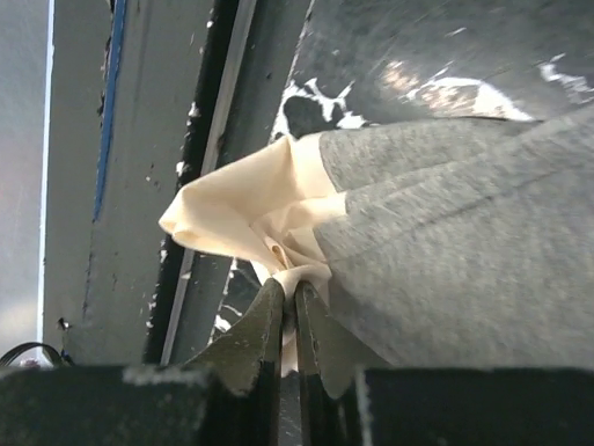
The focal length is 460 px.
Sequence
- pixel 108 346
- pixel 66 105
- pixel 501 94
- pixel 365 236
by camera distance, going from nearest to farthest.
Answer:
pixel 501 94 → pixel 365 236 → pixel 66 105 → pixel 108 346

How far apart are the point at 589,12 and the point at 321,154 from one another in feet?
0.25

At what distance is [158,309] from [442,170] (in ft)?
0.60

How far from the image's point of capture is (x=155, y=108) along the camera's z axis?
0.21 meters

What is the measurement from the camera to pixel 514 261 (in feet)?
0.39

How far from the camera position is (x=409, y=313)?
138 millimetres

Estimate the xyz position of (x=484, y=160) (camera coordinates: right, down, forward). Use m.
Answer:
(0.049, -0.016, 0.118)

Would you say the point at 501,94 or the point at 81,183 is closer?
the point at 501,94

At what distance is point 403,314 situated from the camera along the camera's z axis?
14.0cm

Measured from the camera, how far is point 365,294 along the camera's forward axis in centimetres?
14.6

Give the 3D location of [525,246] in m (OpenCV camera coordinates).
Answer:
(0.059, 0.006, 0.116)

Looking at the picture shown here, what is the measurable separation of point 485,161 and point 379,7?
56 millimetres

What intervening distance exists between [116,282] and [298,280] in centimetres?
16.7

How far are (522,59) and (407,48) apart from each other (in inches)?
1.27

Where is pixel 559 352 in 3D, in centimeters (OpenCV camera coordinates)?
(6.9, 3.4, 11.7)

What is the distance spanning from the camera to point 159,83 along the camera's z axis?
20.4cm

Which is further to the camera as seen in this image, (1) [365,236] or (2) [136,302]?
(2) [136,302]

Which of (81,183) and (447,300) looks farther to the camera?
(81,183)

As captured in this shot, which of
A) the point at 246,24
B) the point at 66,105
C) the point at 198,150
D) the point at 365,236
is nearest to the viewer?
the point at 365,236

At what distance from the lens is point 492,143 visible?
119 mm

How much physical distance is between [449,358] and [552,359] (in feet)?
0.09

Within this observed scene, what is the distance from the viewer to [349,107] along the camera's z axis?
0.485 ft

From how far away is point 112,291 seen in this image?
271 mm
